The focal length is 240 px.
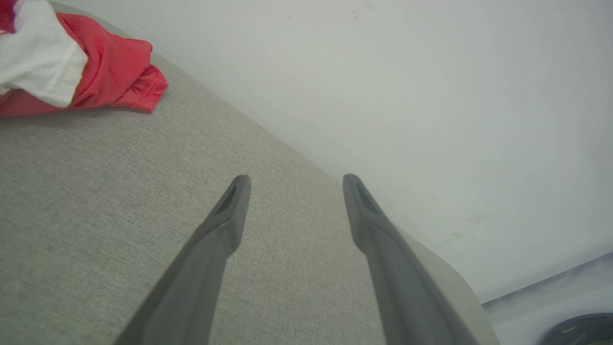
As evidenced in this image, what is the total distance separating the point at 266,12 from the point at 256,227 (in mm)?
480

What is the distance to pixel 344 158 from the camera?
2.256ft

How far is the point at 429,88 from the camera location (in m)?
0.57

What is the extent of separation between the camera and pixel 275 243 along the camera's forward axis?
0.26m

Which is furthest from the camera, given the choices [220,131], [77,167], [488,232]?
[488,232]

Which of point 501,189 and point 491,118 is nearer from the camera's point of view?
point 491,118

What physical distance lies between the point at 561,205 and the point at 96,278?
1130mm

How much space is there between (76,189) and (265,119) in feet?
1.62

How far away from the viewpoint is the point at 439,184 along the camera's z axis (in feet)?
2.33

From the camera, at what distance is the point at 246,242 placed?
0.24m

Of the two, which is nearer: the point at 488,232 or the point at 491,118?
the point at 491,118

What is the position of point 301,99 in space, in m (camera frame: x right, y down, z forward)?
(-0.010, -0.168, 0.606)

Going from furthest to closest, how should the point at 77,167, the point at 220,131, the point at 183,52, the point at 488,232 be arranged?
the point at 488,232, the point at 183,52, the point at 220,131, the point at 77,167

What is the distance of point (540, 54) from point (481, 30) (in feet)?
0.53

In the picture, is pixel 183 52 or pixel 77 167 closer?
pixel 77 167

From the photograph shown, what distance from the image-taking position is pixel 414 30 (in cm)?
51.0

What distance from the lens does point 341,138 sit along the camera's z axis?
65.5 centimetres

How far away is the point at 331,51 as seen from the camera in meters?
0.54

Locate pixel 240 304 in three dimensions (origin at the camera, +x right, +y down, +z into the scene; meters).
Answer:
(-0.056, 0.121, 0.198)

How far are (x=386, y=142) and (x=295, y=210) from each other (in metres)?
0.42

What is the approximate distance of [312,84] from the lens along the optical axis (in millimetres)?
585

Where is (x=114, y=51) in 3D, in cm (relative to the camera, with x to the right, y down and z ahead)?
(-20.4, -12.0, 24.0)

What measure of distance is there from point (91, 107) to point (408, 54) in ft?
1.91
